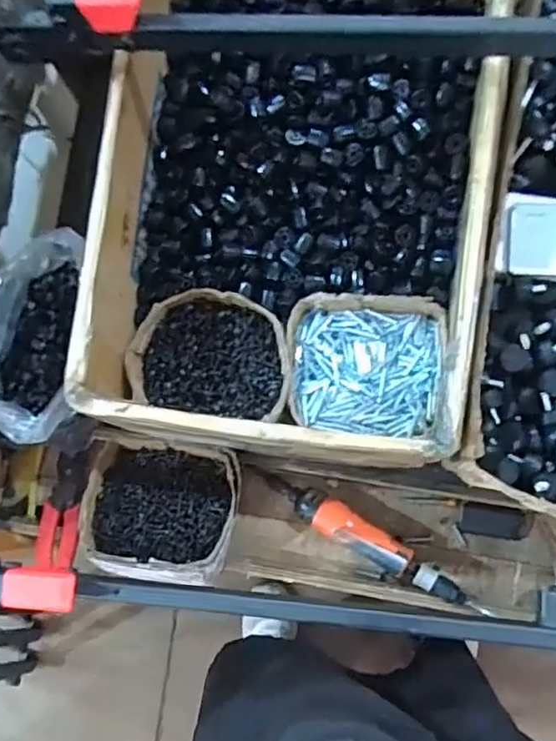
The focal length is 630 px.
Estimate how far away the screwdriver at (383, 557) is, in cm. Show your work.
Edges: (301, 492), (485, 616)
Real size across the line of sight ≈ 24.9 cm
Size in pixels = √((485 − 301)² + (616 − 492)²) = 222 px
Distance from the camera = focal length × real size / size in pixels = 630 × 24.9 / 222 = 70.7 cm
